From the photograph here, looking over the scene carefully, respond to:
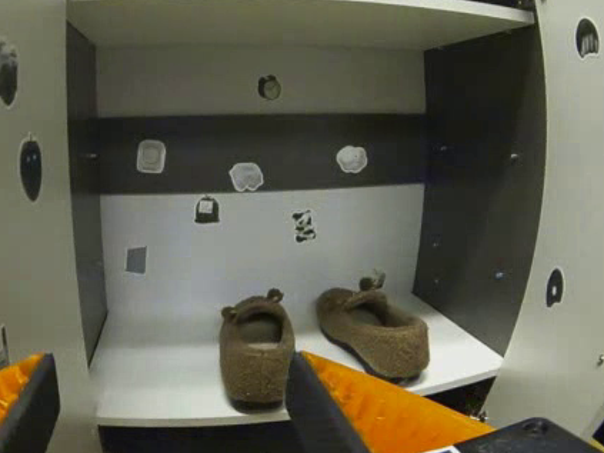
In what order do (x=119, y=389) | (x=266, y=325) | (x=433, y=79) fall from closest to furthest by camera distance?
(x=119, y=389)
(x=266, y=325)
(x=433, y=79)

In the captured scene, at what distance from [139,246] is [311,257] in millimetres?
252

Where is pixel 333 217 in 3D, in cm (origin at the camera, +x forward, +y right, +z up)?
(67.1, 4.7, 1.3)

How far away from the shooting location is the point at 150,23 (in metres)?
0.399

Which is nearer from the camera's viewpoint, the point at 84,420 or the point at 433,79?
the point at 84,420

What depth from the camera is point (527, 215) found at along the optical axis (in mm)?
468

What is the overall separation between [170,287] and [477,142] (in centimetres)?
47.6

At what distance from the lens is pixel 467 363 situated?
0.508 meters

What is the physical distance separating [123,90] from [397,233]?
47.0cm

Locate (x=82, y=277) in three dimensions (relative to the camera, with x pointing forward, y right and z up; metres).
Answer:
(0.453, -0.234, -0.070)

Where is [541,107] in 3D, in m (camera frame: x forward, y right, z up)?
(0.422, 0.262, 0.124)

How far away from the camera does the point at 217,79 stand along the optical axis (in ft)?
1.868

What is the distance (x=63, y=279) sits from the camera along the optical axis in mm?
304

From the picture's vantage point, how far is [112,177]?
1.878ft

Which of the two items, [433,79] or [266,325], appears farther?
[433,79]

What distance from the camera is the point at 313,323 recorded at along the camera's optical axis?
25.19 inches

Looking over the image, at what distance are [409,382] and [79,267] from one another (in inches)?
15.23

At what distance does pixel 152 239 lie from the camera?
0.611 metres

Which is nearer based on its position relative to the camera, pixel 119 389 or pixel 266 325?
pixel 119 389

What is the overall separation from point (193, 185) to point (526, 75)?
17.75 inches

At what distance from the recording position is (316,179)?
647 mm

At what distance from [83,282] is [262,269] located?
0.276 m

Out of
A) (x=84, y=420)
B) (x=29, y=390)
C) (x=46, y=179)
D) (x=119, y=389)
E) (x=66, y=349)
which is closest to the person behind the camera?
(x=29, y=390)
